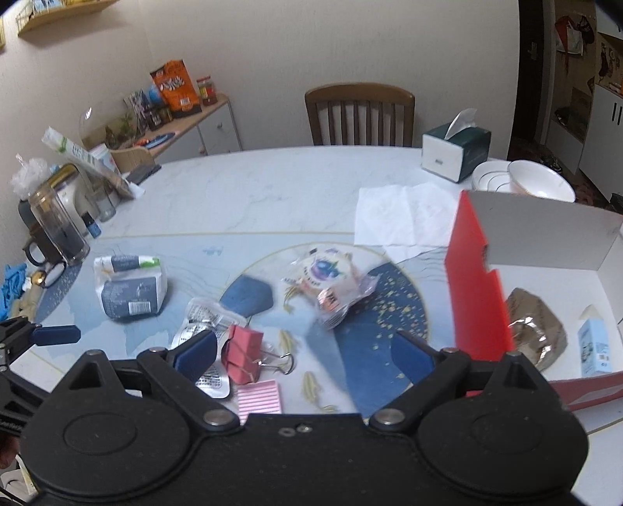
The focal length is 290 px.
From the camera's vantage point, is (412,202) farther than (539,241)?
Yes

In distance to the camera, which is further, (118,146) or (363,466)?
(118,146)

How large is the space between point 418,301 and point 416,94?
1.059 meters

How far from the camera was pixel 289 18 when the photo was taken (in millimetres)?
834

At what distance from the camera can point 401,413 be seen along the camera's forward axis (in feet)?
0.189

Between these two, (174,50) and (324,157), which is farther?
(174,50)

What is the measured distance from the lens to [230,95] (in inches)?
44.26

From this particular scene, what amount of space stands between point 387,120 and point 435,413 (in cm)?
123.2

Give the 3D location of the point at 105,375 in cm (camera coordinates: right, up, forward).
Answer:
(-5.7, -3.1, 6.4)

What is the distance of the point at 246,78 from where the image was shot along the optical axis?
105.5 centimetres

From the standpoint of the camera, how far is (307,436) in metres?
0.052

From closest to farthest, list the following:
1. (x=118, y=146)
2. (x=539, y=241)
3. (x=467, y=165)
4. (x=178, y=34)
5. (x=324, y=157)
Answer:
(x=539, y=241), (x=467, y=165), (x=324, y=157), (x=118, y=146), (x=178, y=34)

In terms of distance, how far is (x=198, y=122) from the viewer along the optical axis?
0.942 meters

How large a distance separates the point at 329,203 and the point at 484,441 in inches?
17.28

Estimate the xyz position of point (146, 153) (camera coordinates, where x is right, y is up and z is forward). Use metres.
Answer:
(-0.465, 0.331, 0.713)

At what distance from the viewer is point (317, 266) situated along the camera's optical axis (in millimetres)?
307

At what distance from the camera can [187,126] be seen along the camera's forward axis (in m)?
0.891

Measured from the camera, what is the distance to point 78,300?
15.36 inches

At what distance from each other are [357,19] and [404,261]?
104.1 centimetres

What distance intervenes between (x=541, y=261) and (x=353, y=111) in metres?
1.030

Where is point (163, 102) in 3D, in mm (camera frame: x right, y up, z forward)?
(-607, 696, 989)

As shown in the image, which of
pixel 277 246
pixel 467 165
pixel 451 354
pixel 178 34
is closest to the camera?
pixel 451 354

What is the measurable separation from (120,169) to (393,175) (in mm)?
799
